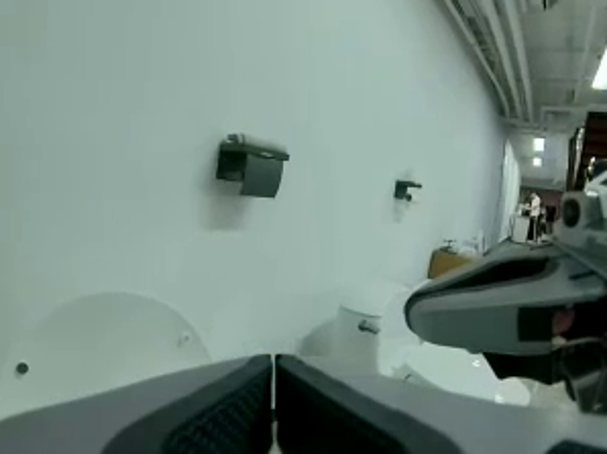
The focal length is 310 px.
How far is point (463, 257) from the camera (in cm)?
195.1
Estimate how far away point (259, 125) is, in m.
0.883
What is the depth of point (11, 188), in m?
0.495
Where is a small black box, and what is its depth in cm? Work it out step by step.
Position in the image: (253, 165)
Edge pixels: (216, 156), (282, 178)
Apparent size = √((282 − 216)² + (178 − 156)²) = 70 px
True size ≈ 18.3 cm
Distance from the camera = focal length × true size / apparent size = 310 × 18.3 / 70 = 81.0 cm
